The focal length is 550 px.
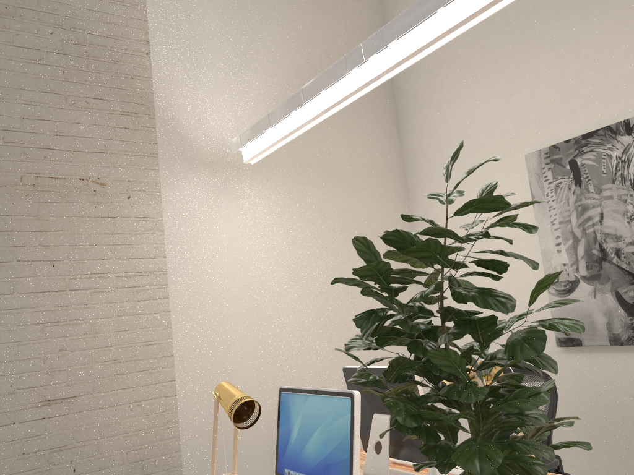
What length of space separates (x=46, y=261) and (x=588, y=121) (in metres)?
3.03

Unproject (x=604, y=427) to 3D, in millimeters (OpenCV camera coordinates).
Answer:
(1608, 1014, 3070)

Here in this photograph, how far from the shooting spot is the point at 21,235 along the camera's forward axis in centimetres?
272

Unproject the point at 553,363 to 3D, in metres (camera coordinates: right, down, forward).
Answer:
(0.46, 0.23, 1.06)

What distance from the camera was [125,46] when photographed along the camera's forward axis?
126 inches

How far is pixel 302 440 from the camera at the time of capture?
6.37 ft

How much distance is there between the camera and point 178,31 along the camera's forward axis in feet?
11.2

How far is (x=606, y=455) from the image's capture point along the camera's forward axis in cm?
307

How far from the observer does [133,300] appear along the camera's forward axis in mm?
2969

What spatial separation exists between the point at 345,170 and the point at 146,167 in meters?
1.46

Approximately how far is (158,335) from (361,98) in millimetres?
2341

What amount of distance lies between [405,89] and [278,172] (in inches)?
54.2

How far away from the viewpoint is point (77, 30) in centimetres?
305

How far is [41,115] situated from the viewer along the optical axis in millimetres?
2866

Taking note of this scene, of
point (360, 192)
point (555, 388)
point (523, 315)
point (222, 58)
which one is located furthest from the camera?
point (360, 192)

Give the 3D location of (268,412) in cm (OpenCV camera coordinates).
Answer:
(-29, 100, 331)

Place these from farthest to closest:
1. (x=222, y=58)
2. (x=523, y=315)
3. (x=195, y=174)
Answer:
(x=222, y=58), (x=195, y=174), (x=523, y=315)

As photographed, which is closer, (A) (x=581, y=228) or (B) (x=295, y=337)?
(A) (x=581, y=228)

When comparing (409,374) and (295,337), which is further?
(295,337)

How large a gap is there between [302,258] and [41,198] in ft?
5.21

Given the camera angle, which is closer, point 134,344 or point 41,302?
point 41,302

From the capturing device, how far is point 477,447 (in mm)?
903

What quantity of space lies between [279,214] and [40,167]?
142cm
